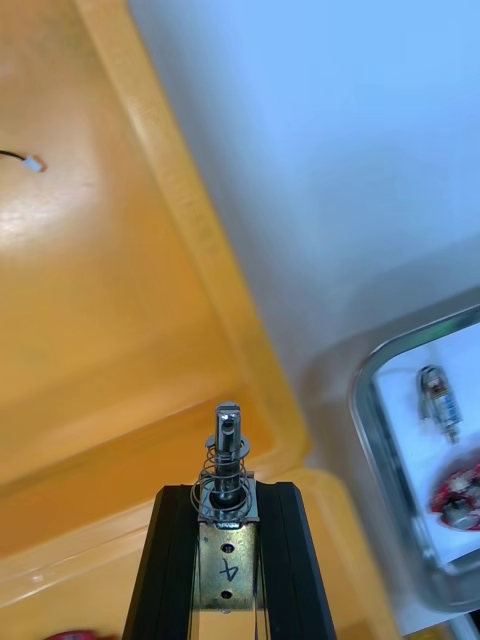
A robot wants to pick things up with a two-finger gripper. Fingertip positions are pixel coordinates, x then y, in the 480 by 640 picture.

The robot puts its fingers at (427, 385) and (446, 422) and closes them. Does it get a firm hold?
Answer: No

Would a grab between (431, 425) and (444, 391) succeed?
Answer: No

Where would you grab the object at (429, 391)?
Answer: [[413, 418], [463, 399]]

